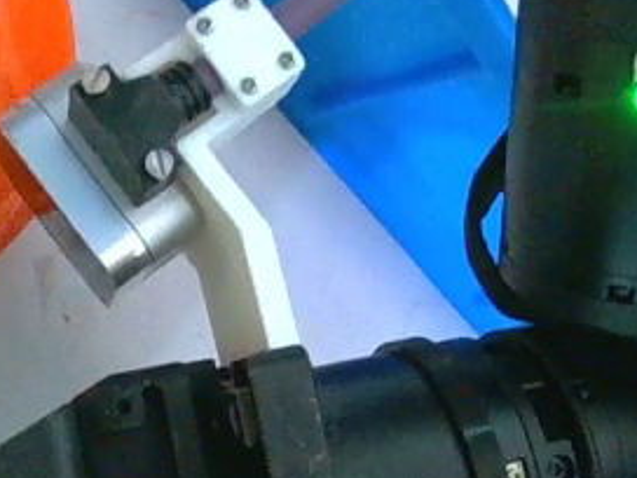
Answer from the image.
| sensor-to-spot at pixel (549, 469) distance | 17.3 cm. |
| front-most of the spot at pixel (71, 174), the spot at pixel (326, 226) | The spot at pixel (71, 174). |
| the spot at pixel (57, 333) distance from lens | 24.4 cm. |
